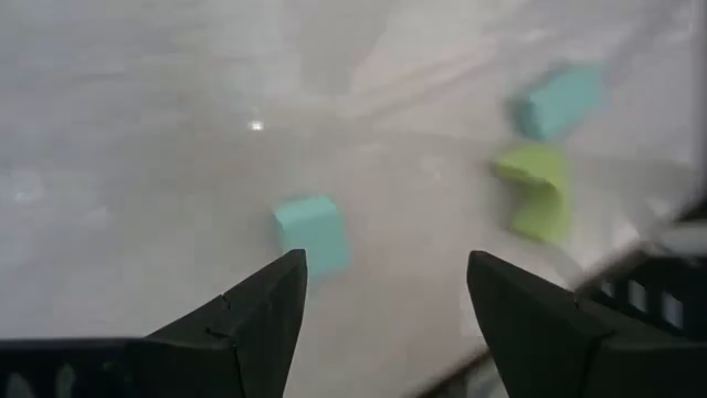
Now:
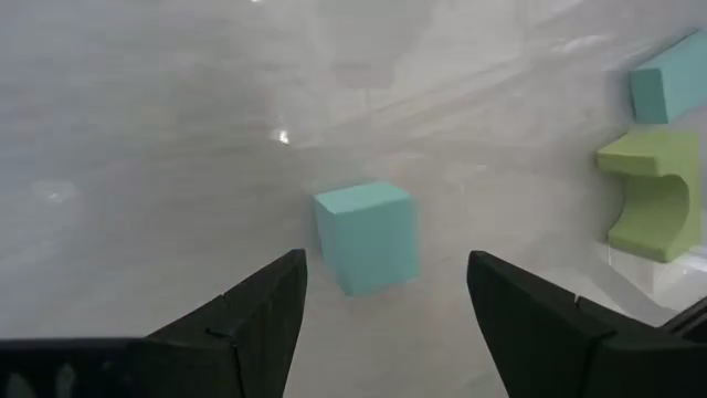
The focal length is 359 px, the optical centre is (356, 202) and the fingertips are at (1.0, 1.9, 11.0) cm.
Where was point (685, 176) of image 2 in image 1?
[558, 185]
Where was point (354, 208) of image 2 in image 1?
[300, 218]
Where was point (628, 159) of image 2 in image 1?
[518, 169]
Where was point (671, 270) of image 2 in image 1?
[548, 251]
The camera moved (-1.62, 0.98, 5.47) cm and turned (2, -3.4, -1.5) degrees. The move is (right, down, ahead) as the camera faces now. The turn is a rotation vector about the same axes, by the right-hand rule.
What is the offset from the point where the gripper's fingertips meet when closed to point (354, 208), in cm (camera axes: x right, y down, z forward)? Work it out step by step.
In image 1: (300, 218)
Lens distortion: small
Corrected for the turn = (300, 218) rotated by (-2, 3.4, 1.5) degrees = (321, 229)
Shift in x = 321 - 354 = -33 px
Pixels from centre = 321 - 356 = -35 px
Depth = (focal length * move right - pixels from centre * move ahead) / shift = (359 * (-1.62) - (-35) * 5.47) / (-33) = (-581.58 - (-191.45)) / (-33) = -390.13 / (-33) = 11.8 cm
Right of the camera = (x - centre x) * depth / focal length = (354 - 356) * 11.8 / 359 = -0.1 cm
Down from the camera = (y - centre y) * depth / focal length = (208 - 202) * 11.8 / 359 = 0.2 cm
Offset = (right, down, depth) - fingertips = (-0.1, 0.2, 11.8) - (1.0, 1.9, 11.0) = (-1.1, -1.7, 0.8) cm
Would the fingertips close on that exact spot? maybe
